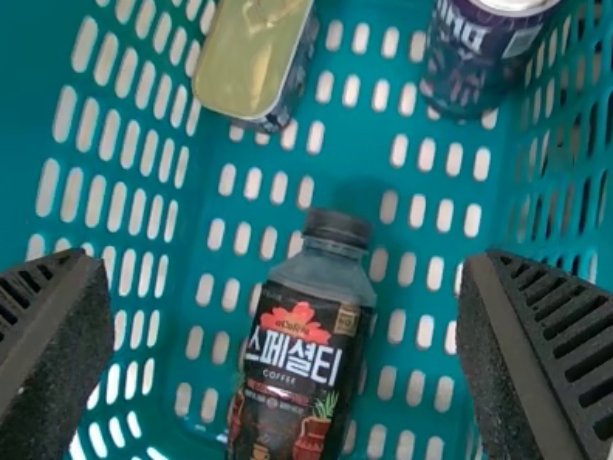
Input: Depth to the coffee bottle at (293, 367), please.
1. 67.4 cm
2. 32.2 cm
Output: 2.
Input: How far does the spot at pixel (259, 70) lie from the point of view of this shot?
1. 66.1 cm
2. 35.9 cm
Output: 2.
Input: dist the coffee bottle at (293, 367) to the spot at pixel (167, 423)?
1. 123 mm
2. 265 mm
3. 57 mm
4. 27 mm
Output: 1.
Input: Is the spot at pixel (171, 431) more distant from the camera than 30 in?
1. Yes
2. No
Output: 2.
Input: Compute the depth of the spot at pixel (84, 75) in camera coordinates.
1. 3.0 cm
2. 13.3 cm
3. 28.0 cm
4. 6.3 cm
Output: 3.
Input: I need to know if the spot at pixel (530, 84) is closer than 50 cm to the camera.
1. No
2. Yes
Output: 2.
